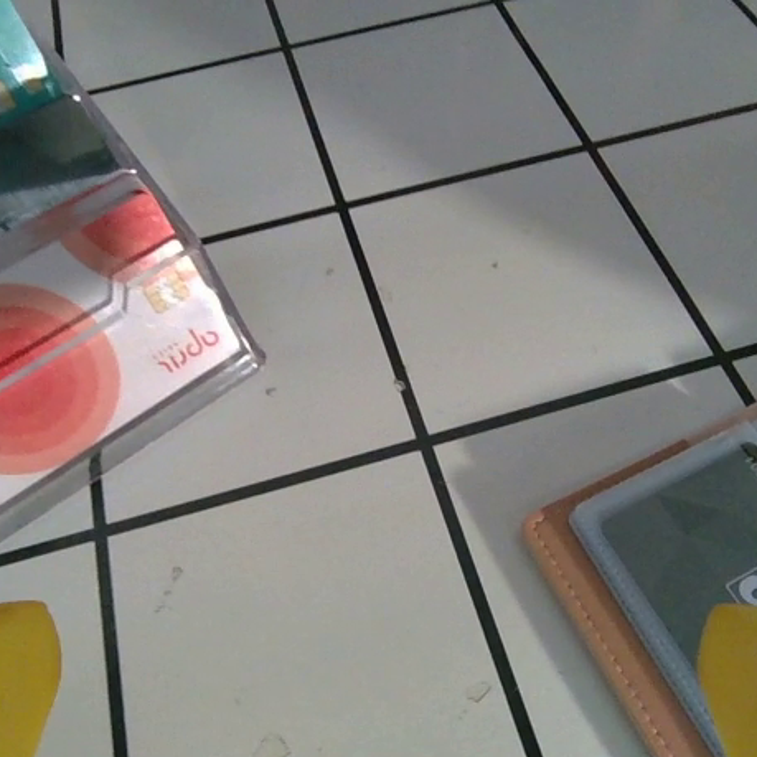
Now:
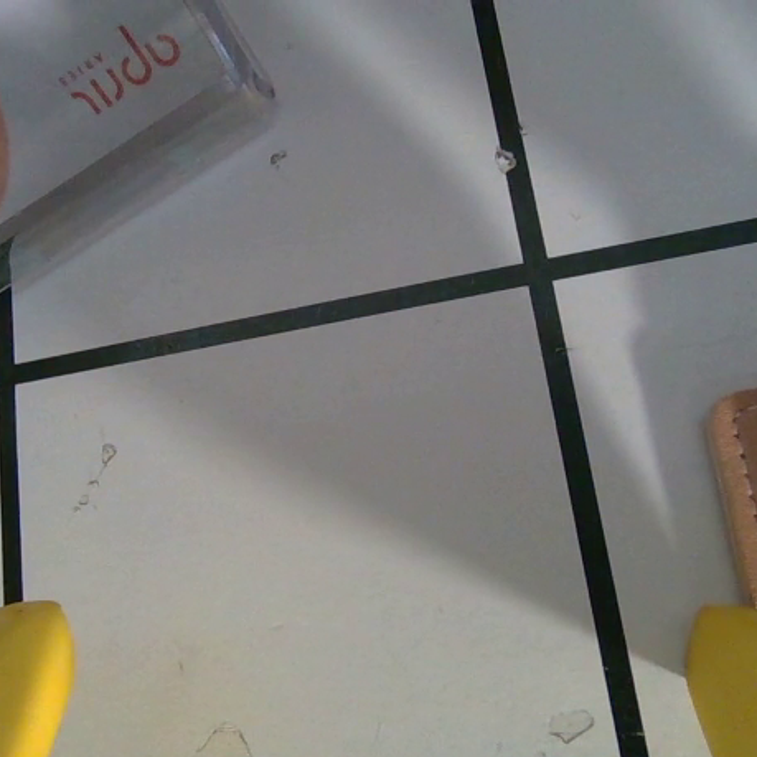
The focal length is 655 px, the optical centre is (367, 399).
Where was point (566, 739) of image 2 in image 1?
[476, 700]
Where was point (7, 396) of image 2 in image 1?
[102, 545]
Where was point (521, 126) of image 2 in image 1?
[405, 367]
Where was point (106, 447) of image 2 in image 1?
[174, 569]
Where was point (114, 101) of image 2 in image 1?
[180, 365]
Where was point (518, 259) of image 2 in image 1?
[413, 437]
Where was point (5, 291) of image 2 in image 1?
[98, 479]
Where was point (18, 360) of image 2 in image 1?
[108, 521]
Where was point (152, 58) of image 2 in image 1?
[203, 342]
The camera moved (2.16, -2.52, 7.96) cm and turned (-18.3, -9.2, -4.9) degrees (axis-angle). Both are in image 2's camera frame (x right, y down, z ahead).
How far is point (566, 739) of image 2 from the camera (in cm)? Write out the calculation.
In image 1: (476, 700)
Lens distortion: small
With the camera's turn undone = (476, 700) rotated by (18.3, 9.2, 4.9) degrees = (557, 490)
Disparity in y = 490 − 739 = -249 px
Pixels from centre = 490 − 399 = 91 px
Depth = (focal length × move down − pixels from centre × move ahead) ÷ disparity = (655 × (-2.52) − 91 × 7.96) ÷ (-249) = (-1650.6 − 724.36) ÷ (-249) = -2374.96 ÷ (-249) = 9.5 cm
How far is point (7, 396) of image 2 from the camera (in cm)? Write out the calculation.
In image 1: (102, 545)
Lens distortion: small
With the camera's turn undone = (102, 545) rotated by (18.3, 9.2, 4.9) degrees = (219, 314)
Disparity in x = 219 − 7 = 212 px
Pixels from centre = 219 − 367 = -148 px
Depth = (focal length × move right − pixels from centre × move ahead) ÷ disparity = (655 × 2.16 − (-148) × 7.96) ÷ 212 = (1414.8 − (-1178.08)) ÷ 212 = 2592.88 ÷ 212 = 12.2 cm
